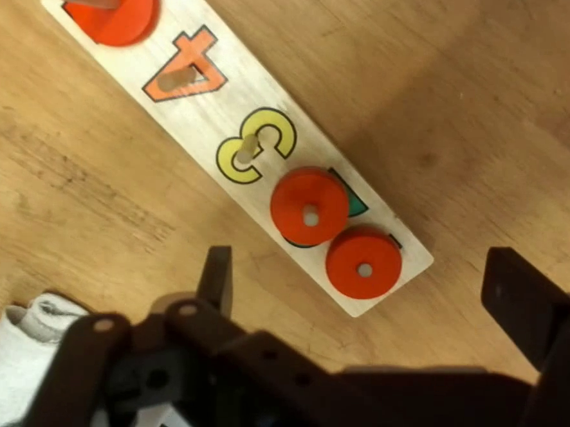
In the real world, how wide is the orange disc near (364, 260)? Looks like 4 cm.
